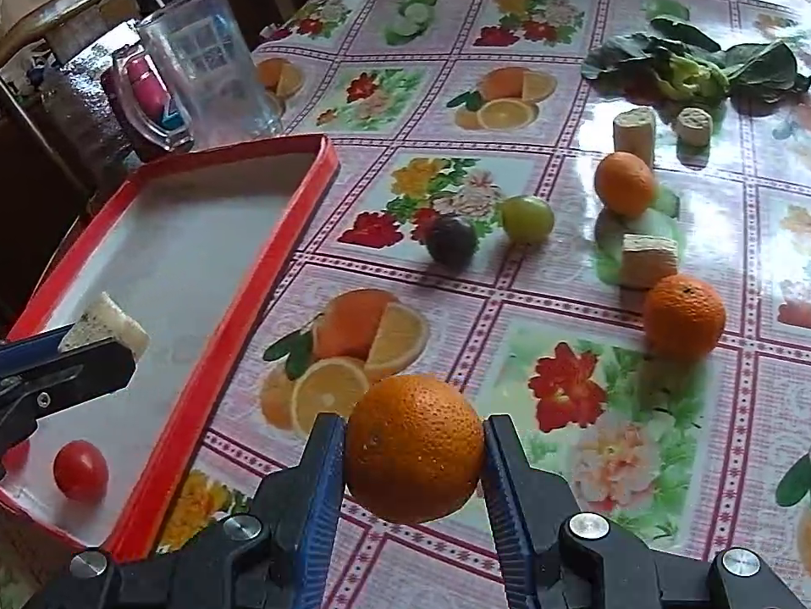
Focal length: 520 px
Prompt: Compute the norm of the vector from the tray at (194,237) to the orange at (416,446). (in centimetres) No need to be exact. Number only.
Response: 31

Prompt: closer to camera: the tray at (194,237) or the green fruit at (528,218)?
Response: green fruit

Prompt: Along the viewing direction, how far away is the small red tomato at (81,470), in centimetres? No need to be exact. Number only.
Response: 21

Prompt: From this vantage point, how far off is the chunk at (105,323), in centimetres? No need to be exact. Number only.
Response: 17

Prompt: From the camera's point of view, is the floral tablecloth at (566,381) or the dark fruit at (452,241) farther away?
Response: dark fruit

